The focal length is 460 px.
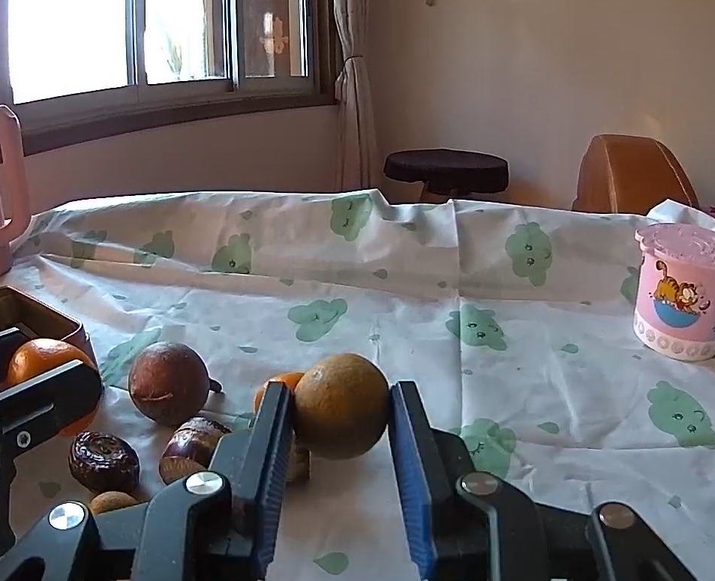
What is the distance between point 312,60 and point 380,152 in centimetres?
68.2

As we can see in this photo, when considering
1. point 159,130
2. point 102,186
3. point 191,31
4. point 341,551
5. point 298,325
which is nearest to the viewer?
point 341,551

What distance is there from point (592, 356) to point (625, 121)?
2222 mm

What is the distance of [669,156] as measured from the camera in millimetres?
1126

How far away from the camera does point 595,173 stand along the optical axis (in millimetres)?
1368

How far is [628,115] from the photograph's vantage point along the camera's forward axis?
1.925m

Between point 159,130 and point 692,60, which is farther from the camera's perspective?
point 692,60

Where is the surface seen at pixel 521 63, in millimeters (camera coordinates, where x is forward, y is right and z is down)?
(2091, 868, -1174)

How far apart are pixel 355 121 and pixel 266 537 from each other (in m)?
2.398

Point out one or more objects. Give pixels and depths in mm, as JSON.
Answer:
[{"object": "longan", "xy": [340, 413], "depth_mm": 108}]

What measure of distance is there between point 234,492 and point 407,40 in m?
2.665

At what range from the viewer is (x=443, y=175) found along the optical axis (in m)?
1.972

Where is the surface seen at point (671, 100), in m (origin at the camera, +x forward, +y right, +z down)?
(1.779, 1.595, -0.931)

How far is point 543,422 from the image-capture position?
0.242 m

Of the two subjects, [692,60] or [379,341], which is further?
[692,60]

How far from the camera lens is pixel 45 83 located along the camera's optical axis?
1.080 m

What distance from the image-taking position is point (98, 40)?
1202mm

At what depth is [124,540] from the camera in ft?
0.213
